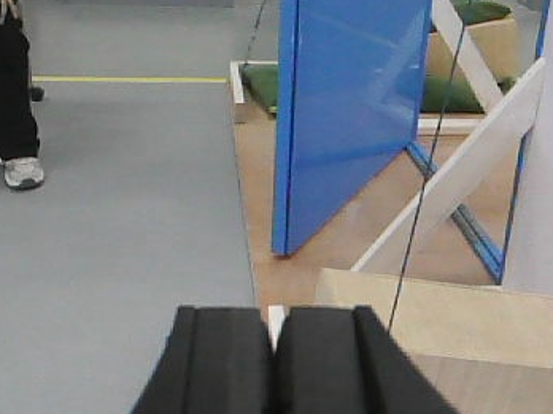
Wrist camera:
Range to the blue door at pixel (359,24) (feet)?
6.6 feet
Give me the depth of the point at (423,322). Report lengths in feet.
4.0 feet
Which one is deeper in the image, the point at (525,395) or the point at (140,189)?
the point at (140,189)
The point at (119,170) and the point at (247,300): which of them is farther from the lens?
the point at (119,170)
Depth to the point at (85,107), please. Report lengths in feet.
9.9 feet
